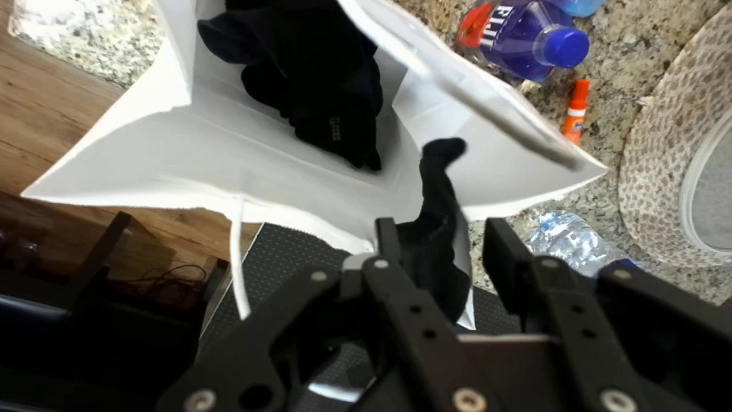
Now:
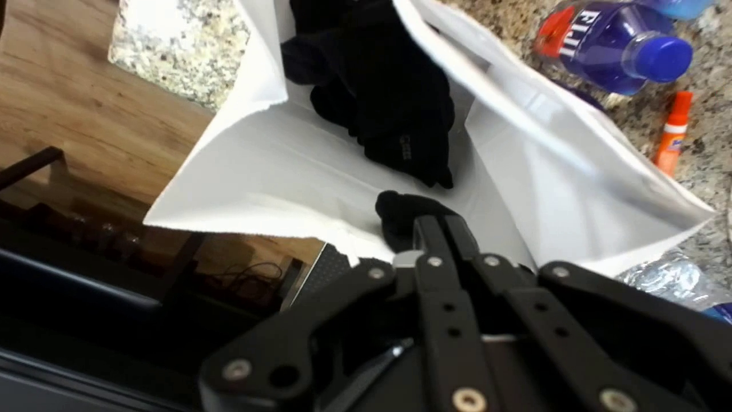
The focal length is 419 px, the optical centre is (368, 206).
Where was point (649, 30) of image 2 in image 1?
[554, 23]
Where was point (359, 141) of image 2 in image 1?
[290, 122]
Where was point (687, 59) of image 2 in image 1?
[585, 50]
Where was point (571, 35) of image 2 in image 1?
[489, 27]
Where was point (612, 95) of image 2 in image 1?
[525, 82]
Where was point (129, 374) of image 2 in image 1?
[33, 393]
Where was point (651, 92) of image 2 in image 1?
[556, 80]
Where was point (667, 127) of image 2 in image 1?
[569, 111]
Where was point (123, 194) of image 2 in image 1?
[16, 195]
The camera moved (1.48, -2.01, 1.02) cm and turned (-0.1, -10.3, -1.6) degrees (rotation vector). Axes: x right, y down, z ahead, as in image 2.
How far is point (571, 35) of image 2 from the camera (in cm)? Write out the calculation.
In image 1: (489, 27)
Lens distortion: small
With the camera's turn undone = (489, 27) rotated by (0.1, 10.3, 1.6) degrees = (582, 18)
Shift in y = 18 − 35 = -17 px
Pixels from centre = 18 − 206 = -188 px
Depth = (focal length × move down − pixels from centre × move ahead) ÷ shift = (419 × (-2.01) − (-188) × 1.02) ÷ (-17) = (-842.19 − (-191.76)) ÷ (-17) = -650.43 ÷ (-17) = 38.3 cm
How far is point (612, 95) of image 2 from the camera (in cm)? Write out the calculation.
In image 1: (525, 82)
Lens distortion: small
With the camera's turn undone = (525, 82) rotated by (0.1, 10.3, 1.6) degrees = (622, 76)
Shift in y = 76 − 95 = -19 px
Pixels from centre = 76 − 206 = -130 px
Depth = (focal length × move down − pixels from centre × move ahead) ÷ shift = (419 × (-2.01) − (-130) × 1.02) ÷ (-19) = (-842.19 − (-132.6)) ÷ (-19) = -709.59 ÷ (-19) = 37.3 cm
